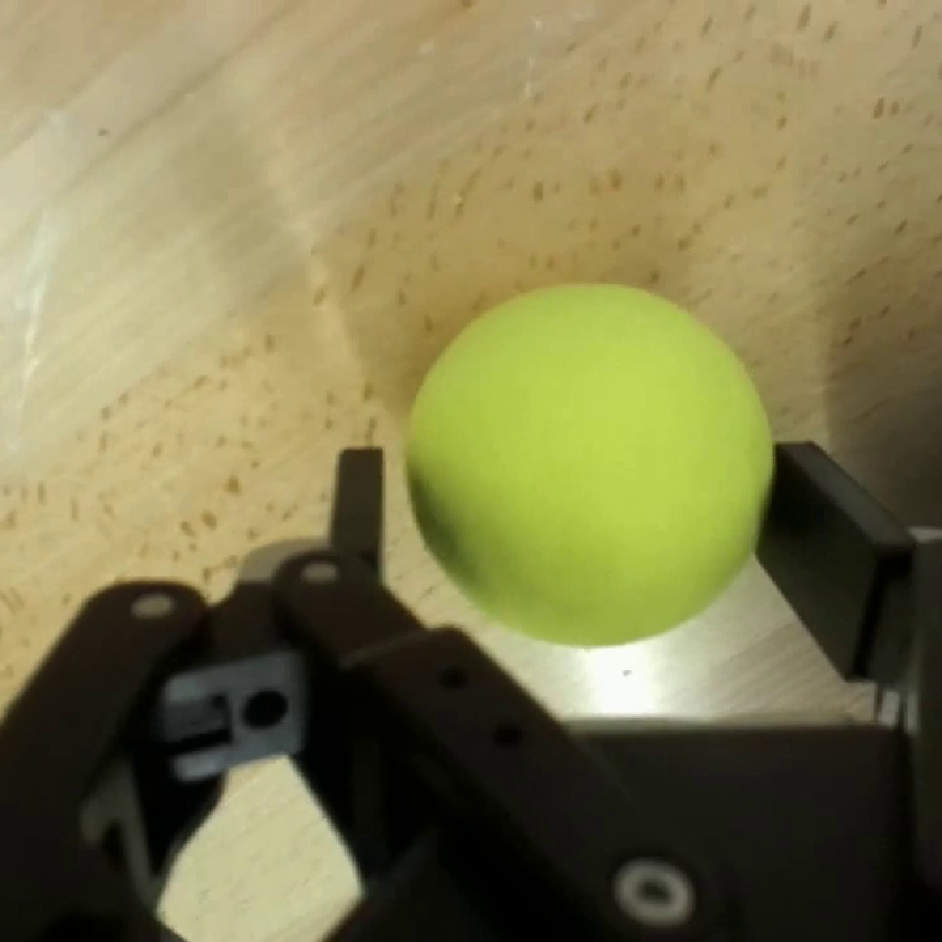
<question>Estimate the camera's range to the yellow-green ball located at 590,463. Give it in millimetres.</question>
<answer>About 135 mm from the camera.</answer>
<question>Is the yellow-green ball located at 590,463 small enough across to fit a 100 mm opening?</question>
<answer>Yes.</answer>
